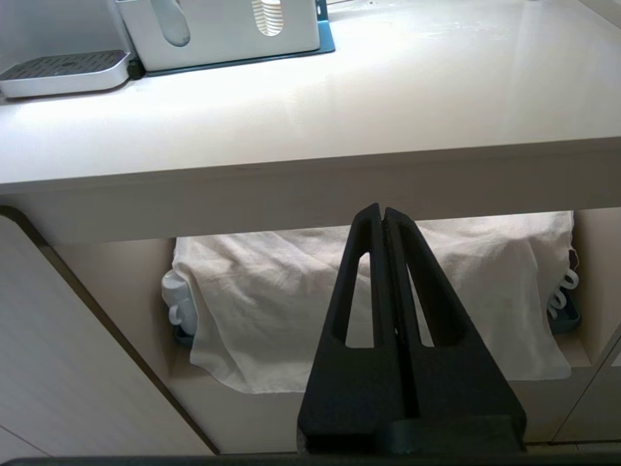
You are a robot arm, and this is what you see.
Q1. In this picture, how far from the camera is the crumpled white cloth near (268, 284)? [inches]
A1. around 31.1 inches

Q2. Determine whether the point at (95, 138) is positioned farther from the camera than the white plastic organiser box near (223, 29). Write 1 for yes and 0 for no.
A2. 0

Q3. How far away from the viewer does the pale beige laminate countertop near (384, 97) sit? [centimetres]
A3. around 52.5 centimetres

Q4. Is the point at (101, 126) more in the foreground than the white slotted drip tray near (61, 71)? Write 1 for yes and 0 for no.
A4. 1

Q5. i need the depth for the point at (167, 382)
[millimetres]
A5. around 845 millimetres

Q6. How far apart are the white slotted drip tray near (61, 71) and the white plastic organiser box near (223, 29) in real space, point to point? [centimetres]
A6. around 25.2 centimetres

